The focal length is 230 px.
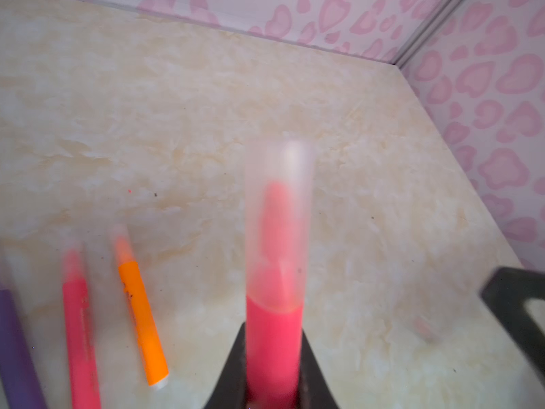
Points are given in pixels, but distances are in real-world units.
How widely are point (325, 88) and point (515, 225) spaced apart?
1.729ft

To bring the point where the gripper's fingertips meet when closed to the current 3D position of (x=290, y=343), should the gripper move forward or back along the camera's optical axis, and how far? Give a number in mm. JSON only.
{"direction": "back", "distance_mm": 37}

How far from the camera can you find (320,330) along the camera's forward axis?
0.26 m

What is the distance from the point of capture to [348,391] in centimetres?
24.3

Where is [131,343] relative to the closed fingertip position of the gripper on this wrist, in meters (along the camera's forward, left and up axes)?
(0.094, 0.115, -0.057)

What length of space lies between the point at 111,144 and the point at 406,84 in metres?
0.70

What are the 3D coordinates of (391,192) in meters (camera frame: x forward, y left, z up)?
(0.409, -0.211, 0.020)

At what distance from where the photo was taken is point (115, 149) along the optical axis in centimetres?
24.7

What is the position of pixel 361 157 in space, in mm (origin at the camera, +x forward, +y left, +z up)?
(414, -160, 78)

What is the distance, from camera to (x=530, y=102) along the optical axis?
487mm

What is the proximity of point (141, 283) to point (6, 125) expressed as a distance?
195 mm

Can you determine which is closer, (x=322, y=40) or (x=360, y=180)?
(x=360, y=180)

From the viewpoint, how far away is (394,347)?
0.29 meters

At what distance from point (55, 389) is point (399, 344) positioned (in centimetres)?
34.3

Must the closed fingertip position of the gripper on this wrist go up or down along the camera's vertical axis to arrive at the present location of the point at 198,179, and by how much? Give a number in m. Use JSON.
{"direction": "up", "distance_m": 0.078}

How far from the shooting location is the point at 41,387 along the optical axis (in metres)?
0.16

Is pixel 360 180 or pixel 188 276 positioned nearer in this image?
pixel 188 276

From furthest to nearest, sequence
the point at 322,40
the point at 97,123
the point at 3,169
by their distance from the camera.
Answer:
the point at 322,40 > the point at 97,123 > the point at 3,169

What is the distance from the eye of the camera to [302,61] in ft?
1.53

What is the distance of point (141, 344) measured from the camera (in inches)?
7.15

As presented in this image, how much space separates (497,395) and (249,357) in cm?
46.2

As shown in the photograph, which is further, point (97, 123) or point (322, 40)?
point (322, 40)

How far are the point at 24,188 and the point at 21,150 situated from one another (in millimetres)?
38

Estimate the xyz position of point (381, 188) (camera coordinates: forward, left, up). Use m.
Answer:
(0.400, -0.189, 0.026)

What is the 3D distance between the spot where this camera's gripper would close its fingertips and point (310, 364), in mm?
27

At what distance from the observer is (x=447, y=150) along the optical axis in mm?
562

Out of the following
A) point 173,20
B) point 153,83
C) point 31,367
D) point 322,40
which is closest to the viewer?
point 31,367
